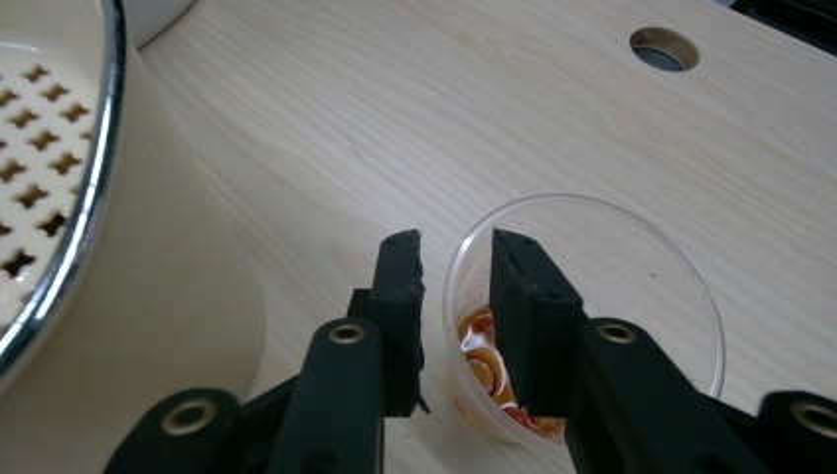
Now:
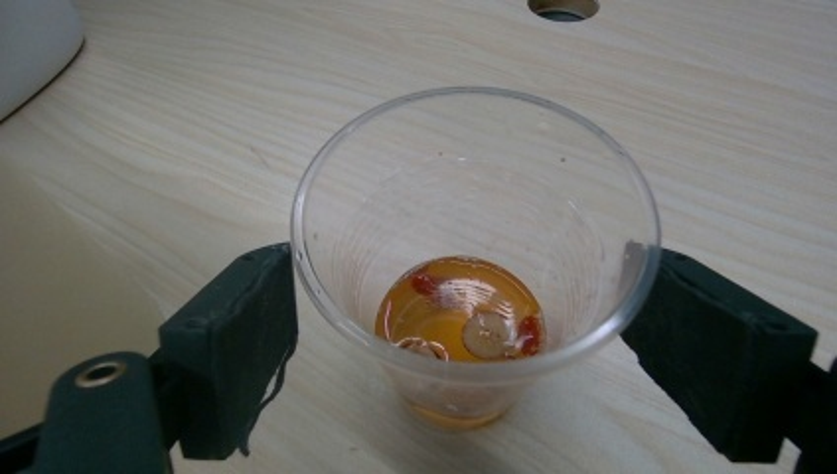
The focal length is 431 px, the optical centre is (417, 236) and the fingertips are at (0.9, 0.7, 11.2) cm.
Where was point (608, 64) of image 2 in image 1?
[693, 126]
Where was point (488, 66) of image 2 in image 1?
[578, 102]
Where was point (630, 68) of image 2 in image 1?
[713, 135]
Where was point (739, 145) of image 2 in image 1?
[795, 240]
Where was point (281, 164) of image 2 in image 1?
[373, 161]
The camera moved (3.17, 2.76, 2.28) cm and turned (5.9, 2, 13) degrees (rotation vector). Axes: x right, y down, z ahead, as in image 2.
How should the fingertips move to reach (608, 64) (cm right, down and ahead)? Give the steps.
Same point in image 1: (693, 126)
Lens distortion: small
With the camera's turn undone = (693, 126) rotated by (-5.9, -2, -13) degrees = (640, 119)
Disparity in y = 119 - 64 = 55 px
Pixels from centre = 119 - 236 = -117 px
Depth = (focal length × move down - pixels from centre × move ahead) / disparity = (431 × 2.76 - (-117) × 2.28) / 55 = (1189.56 - (-266.76)) / 55 = 1456.32 / 55 = 26.5 cm
Right of the camera ≈ 11.9 cm
Down from the camera ≈ -10.7 cm
Offset = (right, down, depth) - fingertips = (11.9, -10.7, 26.5) - (0.9, 0.7, 11.2) = (11.0, -11.4, 15.3) cm
Between the fingers? no
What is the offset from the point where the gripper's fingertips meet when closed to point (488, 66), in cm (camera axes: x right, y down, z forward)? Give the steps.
Same point in image 1: (578, 102)
Lens distortion: small
With the camera's turn undone = (578, 102) rotated by (-5.9, -2, -13) degrees = (529, 121)
Disparity in y = 121 - 66 = 55 px
Pixels from centre = 121 - 236 = -115 px
Depth = (focal length × move down - pixels from centre × move ahead) / disparity = (431 × 2.76 - (-115) × 2.28) / 55 = (1189.56 - (-262.2)) / 55 = 1451.76 / 55 = 26.4 cm
Right of the camera = (x - centre x) × depth / focal length = (488 - 417) × 26.4 / 431 = 4.3 cm
Down from the camera = (y - centre y) × depth / focal length = (66 - 236) × 26.4 / 431 = -10.4 cm
Offset = (right, down, depth) - fingertips = (4.3, -10.4, 26.4) - (0.9, 0.7, 11.2) = (3.4, -11.1, 15.2) cm
Between the fingers? no
